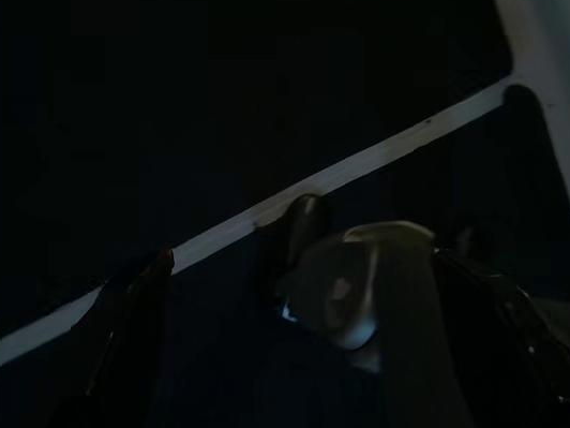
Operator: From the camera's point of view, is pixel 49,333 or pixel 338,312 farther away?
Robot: pixel 49,333
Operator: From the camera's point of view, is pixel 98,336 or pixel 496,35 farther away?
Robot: pixel 496,35
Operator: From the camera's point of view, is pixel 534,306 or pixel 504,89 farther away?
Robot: pixel 504,89
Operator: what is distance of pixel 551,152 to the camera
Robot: 69.3 centimetres
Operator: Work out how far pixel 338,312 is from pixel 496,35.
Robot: 58.5 centimetres
